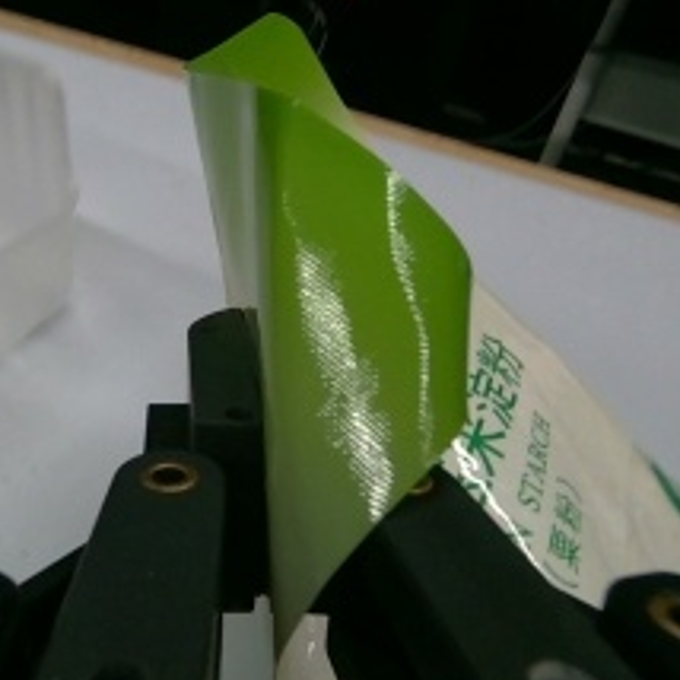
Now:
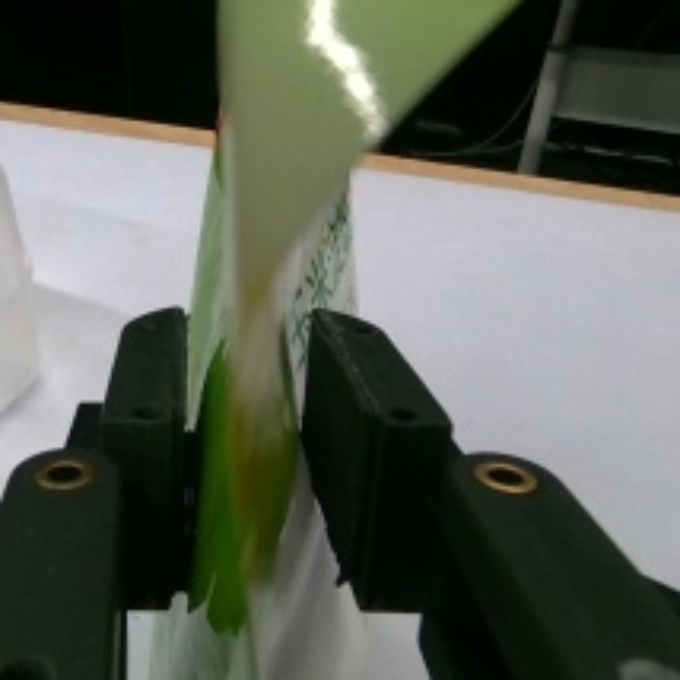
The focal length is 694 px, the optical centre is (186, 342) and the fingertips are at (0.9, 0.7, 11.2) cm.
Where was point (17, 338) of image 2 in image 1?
[52, 263]
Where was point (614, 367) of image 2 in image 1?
[627, 369]
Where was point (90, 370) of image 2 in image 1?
[117, 303]
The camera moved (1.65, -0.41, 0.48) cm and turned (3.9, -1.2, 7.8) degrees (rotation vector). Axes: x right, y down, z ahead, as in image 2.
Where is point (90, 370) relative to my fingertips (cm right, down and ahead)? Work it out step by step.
In image 1: (117, 303)
Lens distortion: small
With the camera's turn undone = (117, 303) rotated by (-3.9, 1.2, -7.8) degrees = (130, 359)
Parallax in x = 130 − 90 = 40 px
Pixels from centre = 130 − 186 = -56 px
Depth = (focal length × move right − pixels from centre × move ahead) ÷ parallax = (694 × 1.65 − (-56) × 0.48) ÷ 40 = (1145.1 − (-26.88)) ÷ 40 = 1171.98 ÷ 40 = 29.3 cm
Right of the camera = (x − centre x) × depth ÷ focal length = (90 − 186) × 29.3 ÷ 694 = -4.1 cm
Down from the camera = (y − centre y) × depth ÷ focal length = (370 − 342) × 29.3 ÷ 694 = 1.2 cm
From the fingertips = (right, down, depth) − fingertips = (-4.1, 1.2, 29.3) − (0.9, 0.7, 11.2) = (-5.0, 0.5, 18.1) cm
Between the fingers? no
